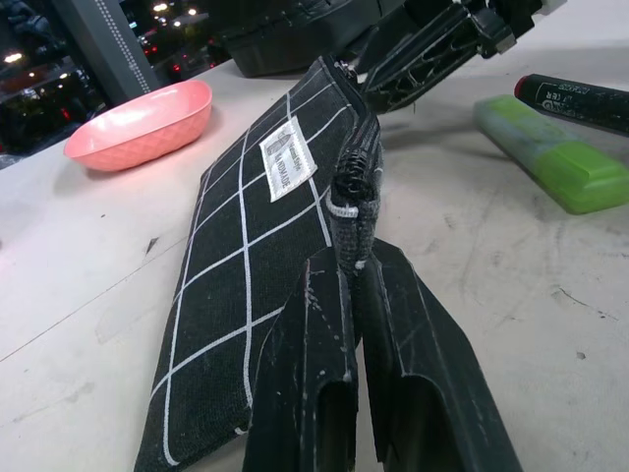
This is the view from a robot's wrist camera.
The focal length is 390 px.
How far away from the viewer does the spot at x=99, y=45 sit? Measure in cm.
Approx. 72.3cm
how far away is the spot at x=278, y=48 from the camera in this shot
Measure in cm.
Approx. 45.6cm
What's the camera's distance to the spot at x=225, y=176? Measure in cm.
Approx. 23.2cm
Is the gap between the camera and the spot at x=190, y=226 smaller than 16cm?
No
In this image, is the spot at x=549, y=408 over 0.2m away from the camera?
No
